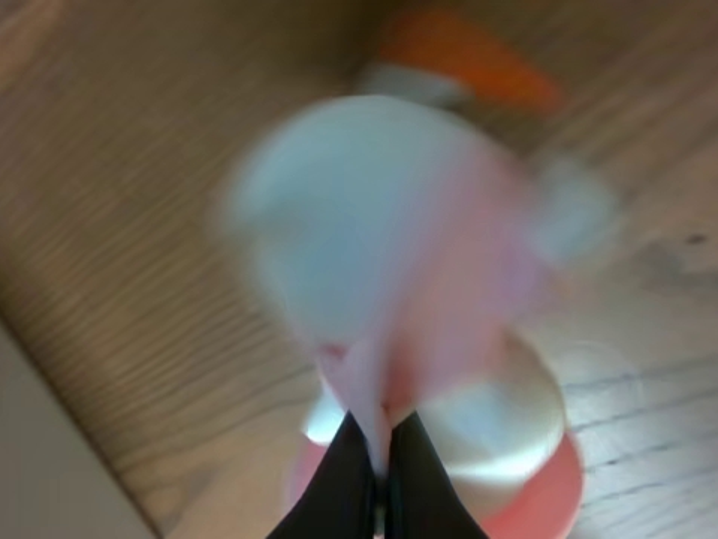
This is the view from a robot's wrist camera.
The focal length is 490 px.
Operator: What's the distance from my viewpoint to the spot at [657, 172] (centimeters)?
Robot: Roughly 15.7 centimeters
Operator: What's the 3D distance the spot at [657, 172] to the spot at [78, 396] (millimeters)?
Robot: Roughly 264 millimeters
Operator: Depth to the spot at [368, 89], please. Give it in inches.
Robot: Roughly 6.6 inches
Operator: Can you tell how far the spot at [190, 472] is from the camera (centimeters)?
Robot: Roughly 23.8 centimeters
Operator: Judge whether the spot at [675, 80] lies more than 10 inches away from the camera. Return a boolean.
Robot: False
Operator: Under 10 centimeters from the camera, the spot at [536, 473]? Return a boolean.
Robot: False
